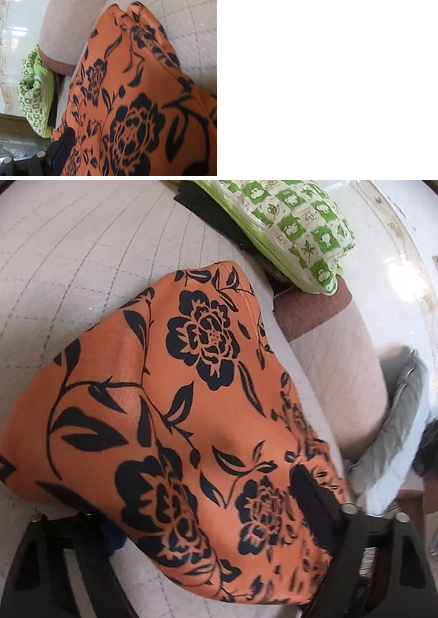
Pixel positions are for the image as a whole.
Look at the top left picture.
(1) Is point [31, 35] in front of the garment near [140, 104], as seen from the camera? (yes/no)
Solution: No.
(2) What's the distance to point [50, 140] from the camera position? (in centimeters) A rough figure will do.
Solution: 110 centimeters.
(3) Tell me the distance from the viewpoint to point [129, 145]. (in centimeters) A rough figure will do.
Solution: 9 centimeters.
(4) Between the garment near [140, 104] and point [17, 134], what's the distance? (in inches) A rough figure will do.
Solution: 53 inches.
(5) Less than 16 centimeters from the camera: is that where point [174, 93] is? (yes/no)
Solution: Yes.
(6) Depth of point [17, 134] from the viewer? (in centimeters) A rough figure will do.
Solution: 95 centimeters.
